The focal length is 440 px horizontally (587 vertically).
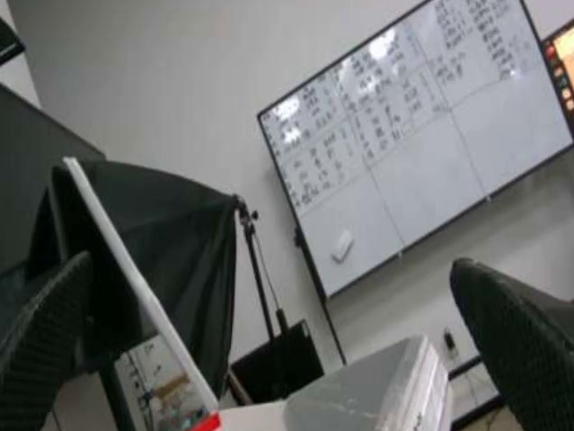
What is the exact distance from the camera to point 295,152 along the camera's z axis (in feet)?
8.323

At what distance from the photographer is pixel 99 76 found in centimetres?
280.9

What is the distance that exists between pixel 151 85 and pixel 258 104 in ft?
2.306

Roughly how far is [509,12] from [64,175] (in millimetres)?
2413

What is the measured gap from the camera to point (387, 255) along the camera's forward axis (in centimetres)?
250.3

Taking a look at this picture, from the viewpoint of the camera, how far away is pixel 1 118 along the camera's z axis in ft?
3.145

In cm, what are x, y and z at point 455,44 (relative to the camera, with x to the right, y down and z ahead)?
(90.9, -69.3, 256.4)

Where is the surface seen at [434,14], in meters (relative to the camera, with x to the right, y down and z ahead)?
(0.797, -0.820, 2.574)

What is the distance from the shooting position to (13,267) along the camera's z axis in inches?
31.84

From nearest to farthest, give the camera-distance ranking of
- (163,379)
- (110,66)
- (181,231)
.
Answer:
(181,231) < (163,379) < (110,66)

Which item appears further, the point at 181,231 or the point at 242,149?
the point at 242,149

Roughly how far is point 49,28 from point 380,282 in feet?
8.247

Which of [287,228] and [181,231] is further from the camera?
[287,228]

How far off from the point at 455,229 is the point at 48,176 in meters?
2.423

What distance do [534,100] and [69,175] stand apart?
2395 millimetres

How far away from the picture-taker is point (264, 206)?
2.739m

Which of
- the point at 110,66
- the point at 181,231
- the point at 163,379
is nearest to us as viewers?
the point at 181,231

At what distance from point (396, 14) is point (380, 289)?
1.251 m

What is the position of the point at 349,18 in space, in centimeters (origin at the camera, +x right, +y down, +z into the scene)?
(37.2, -89.4, 279.5)

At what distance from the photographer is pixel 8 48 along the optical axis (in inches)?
48.26

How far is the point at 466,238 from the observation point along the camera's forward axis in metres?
2.853

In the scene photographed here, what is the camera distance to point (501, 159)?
2.535 metres
